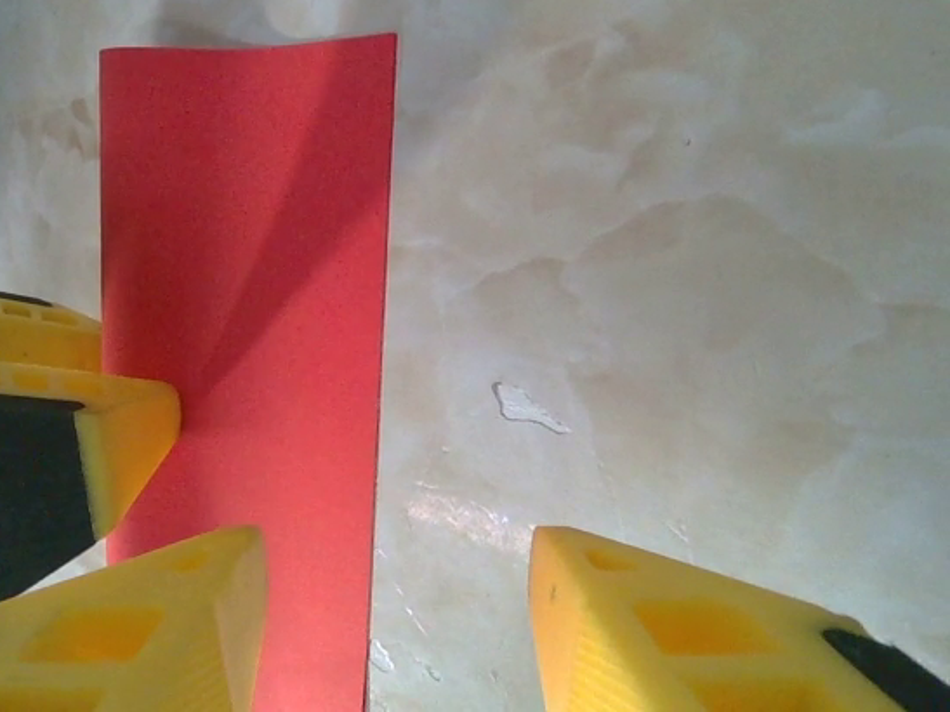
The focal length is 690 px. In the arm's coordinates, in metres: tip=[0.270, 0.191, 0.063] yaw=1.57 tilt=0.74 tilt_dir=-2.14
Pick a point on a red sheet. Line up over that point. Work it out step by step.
Red sheet: at (245, 157)
Spot straight below the gripper: (560, 463)
Error right in the picture ≈ -0.085 m
Error up in the picture ≈ 0.066 m
Picture right, in the arm's axes = (cos(yaw), sin(yaw)) = (cos(1.57), sin(1.57)) = (0.001, 1.000)
Picture up, in the arm's axes = (-sin(yaw), cos(yaw)) = (-1.000, 0.001)
Move = error right × picture right + error up × picture up = -0.085 × (0.001, 1.000) + 0.066 × (-1.000, 0.001) = (-0.066, -0.085) m
Target = tip + move = (0.270, 0.191) + (-0.066, -0.085) = (0.204, 0.106) m
Distance to move = √((-0.066)² + (-0.085)²) = 0.108 m
Lined up to begin with (within 0.02 m)? 0.108 ≥ 0.02, so no
